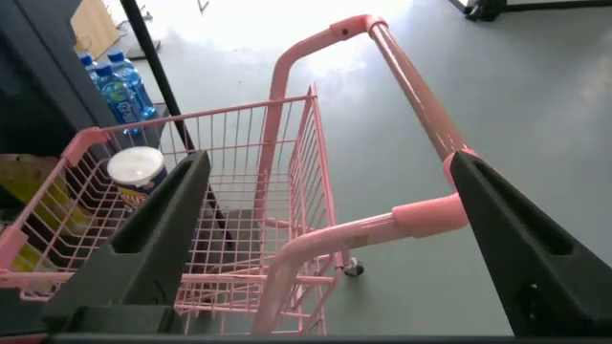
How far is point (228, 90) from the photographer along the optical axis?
2.12 meters

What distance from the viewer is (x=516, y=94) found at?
1.88 metres

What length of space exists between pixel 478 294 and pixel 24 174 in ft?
4.19

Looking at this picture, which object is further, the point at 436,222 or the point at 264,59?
the point at 264,59

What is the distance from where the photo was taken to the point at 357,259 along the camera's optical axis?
3.837 feet

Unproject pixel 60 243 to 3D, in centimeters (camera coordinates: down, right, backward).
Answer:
(14.8, -50.1, -64.1)

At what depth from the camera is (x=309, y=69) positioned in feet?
6.96

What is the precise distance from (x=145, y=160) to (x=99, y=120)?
0.33 m

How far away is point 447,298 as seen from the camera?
1066mm

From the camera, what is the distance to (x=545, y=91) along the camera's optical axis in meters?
1.89

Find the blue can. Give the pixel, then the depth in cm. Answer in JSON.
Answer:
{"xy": [139, 172], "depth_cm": 39.8}

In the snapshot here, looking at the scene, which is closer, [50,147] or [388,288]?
[50,147]

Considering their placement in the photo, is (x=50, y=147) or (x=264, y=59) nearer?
(x=50, y=147)

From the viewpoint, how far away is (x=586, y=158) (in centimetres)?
150.6

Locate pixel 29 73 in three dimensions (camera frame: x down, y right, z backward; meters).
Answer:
(-0.154, -0.433, -0.492)

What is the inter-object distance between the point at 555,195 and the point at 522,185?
127 millimetres

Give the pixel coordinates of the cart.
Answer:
(411, 96)

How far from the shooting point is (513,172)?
1.46 meters

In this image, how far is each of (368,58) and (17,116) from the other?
2002mm
